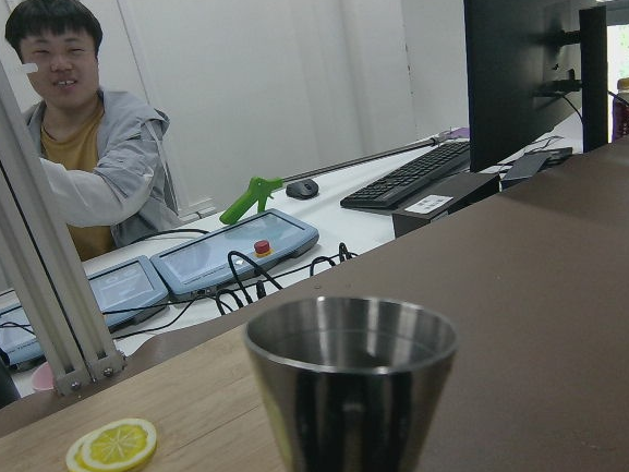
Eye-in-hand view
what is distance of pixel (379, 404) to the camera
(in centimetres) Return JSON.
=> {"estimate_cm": 15.2}
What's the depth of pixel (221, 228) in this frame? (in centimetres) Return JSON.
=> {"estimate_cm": 110.5}
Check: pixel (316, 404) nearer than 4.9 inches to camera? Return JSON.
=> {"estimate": false}
